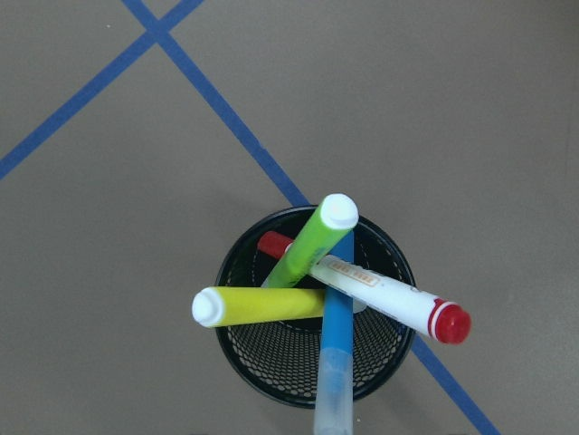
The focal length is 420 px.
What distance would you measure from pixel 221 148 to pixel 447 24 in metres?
0.17

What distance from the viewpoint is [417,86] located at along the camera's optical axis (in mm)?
274

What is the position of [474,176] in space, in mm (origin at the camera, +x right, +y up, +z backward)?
(121, 26, -274)

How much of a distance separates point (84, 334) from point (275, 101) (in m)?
0.20

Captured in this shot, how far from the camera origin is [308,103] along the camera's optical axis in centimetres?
27.6

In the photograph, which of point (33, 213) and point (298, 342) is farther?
point (33, 213)

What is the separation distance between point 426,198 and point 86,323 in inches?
9.61

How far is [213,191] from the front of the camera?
0.28m

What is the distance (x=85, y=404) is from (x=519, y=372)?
0.29m

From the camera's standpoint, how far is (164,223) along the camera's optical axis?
0.921 feet

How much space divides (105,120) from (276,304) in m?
0.18

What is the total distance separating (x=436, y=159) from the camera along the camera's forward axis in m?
0.28

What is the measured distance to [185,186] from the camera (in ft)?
0.92

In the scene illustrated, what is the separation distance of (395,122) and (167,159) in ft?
0.50

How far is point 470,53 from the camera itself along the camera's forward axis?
27.3 centimetres

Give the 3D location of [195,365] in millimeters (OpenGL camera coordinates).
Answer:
(-64, -101, -282)

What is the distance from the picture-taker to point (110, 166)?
0.28 m

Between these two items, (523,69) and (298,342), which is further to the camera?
(523,69)

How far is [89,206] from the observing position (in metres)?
0.28

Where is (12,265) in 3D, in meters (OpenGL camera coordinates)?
(-0.190, -0.034, -0.285)
